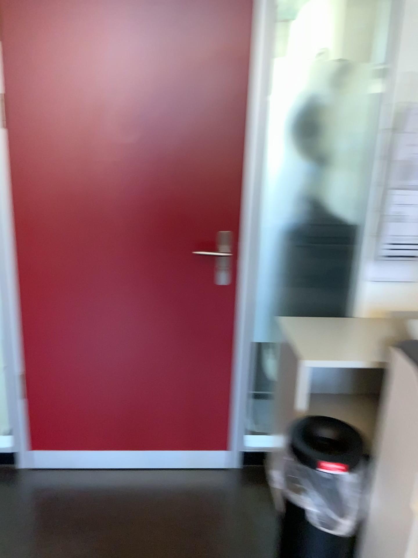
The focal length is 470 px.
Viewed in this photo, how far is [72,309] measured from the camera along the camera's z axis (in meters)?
1.98

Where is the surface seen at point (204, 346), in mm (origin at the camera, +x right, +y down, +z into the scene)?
(-15, 321, 2031)

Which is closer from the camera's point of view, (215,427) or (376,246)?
(376,246)

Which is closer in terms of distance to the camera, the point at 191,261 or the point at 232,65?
the point at 232,65

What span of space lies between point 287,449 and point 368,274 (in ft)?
2.74

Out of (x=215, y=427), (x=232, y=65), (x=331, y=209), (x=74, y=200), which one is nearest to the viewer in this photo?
(x=232, y=65)

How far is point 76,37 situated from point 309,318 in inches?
54.3

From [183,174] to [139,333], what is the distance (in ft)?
2.30

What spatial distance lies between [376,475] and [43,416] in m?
1.45

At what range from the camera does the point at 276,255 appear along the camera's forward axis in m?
1.94

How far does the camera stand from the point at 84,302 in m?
1.97

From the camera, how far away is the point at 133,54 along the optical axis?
170 cm

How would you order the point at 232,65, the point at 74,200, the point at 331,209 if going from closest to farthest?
the point at 232,65, the point at 74,200, the point at 331,209

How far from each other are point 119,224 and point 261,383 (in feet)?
3.11

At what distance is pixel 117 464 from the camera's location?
217cm

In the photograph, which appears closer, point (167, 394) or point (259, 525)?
point (259, 525)

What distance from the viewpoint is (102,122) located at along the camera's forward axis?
69.5 inches

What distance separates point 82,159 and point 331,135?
3.27 ft

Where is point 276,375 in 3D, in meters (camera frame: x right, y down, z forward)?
(0.33, 0.49, 2.25)

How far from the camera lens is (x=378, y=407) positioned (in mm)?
1996

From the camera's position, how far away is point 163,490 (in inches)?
80.2

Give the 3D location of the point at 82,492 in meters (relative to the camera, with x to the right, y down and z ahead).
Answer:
(-0.54, 0.94, 2.01)

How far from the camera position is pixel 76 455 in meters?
2.17
